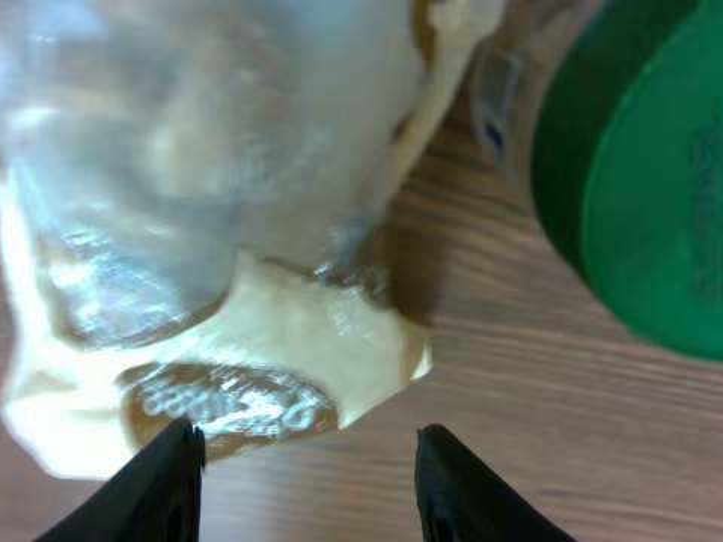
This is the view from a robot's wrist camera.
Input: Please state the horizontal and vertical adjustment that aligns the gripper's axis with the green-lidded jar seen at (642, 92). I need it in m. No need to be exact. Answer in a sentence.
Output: Lining up the fingers on the green-lidded jar seen at (642, 92) means moving them 0.04 m right and 0.07 m up.
